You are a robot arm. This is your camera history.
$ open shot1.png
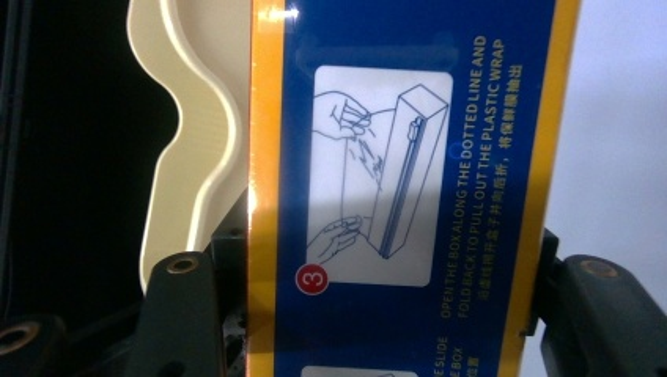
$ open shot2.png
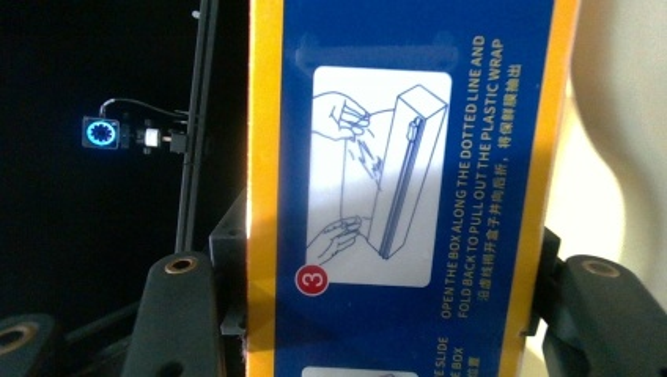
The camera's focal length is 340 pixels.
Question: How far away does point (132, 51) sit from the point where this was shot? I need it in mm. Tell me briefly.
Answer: About 787 mm.

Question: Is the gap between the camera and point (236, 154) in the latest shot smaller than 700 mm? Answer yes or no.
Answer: no

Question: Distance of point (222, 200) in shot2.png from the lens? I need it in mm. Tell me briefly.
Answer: It's 918 mm away.

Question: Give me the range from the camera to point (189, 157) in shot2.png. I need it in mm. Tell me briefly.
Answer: The depth is 860 mm.

